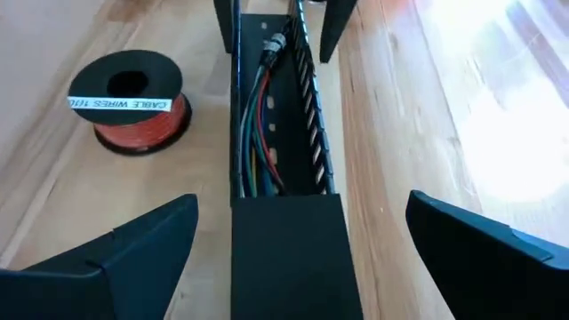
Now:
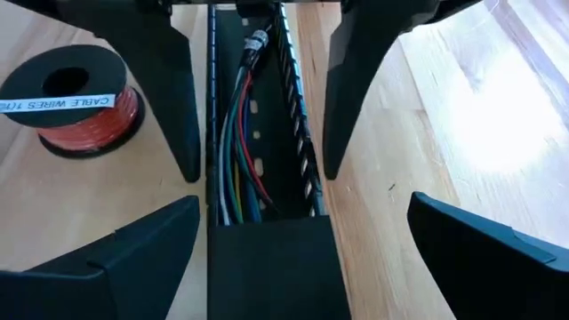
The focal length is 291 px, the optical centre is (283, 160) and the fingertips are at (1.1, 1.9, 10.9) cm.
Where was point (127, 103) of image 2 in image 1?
[178, 109]
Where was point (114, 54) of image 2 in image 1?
[171, 61]
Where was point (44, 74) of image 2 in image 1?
[108, 75]
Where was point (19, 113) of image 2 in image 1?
[85, 110]
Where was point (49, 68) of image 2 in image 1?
[113, 70]
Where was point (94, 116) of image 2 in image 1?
[150, 118]
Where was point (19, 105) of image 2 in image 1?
[86, 102]
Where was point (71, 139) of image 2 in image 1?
[125, 137]
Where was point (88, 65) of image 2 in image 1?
[148, 70]
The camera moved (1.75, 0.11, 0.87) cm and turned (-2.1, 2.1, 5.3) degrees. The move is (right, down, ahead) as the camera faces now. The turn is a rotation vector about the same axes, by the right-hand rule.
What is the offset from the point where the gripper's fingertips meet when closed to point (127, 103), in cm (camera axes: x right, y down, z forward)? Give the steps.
Same point in image 1: (178, 109)
Lens distortion: small
With the camera's turn undone = (178, 109) rotated by (2.1, -2.1, -5.3) degrees = (160, 108)
Shift in x = 160 - 127 = 33 px
Pixels from centre = 160 - 283 = -123 px
Depth = (focal length × move right - pixels from centre × move ahead) / shift = (291 × 1.75 - (-123) × 0.87) / 33 = (509.25 - (-107.01)) / 33 = 616.26 / 33 = 18.7 cm
Right of the camera ≈ -10.2 cm
Down from the camera ≈ -3.7 cm
From the fingertips = (right, down, depth) - fingertips = (-10.2, -3.7, 18.7) - (1.1, 1.9, 10.9) = (-11.3, -5.6, 7.8) cm
Between the fingers? no
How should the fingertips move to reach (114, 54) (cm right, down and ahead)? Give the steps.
Same point in image 1: (171, 61)
Lens distortion: small
With the camera's turn undone = (171, 61) rotated by (2.1, -2.1, -5.3) degrees = (148, 59)
Shift in x = 148 - 114 = 34 px
Pixels from centre = 148 - 283 = -135 px
Depth = (focal length × move right - pixels from centre × move ahead) / shift = (291 × 1.75 - (-135) × 0.87) / 34 = (509.25 - (-117.45)) / 34 = 626.7 / 34 = 18.4 cm
Right of the camera ≈ -10.9 cm
Down from the camera ≈ -6.8 cm
From the fingertips = (right, down, depth) - fingertips = (-10.9, -6.8, 18.4) - (1.1, 1.9, 10.9) = (-12.0, -8.7, 7.5) cm
Between the fingers? no
